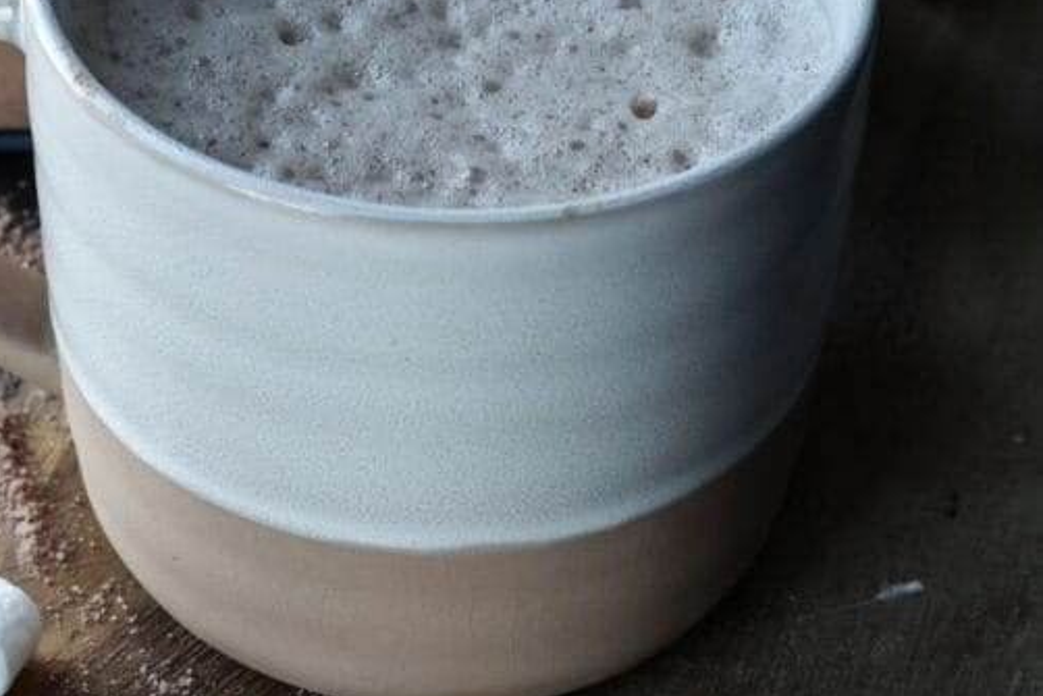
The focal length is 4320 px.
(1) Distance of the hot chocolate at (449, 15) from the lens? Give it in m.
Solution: 0.457 meters.
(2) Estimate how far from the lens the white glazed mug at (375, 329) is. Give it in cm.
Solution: 42.2 centimeters.
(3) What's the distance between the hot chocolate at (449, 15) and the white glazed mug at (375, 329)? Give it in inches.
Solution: 1.8 inches.
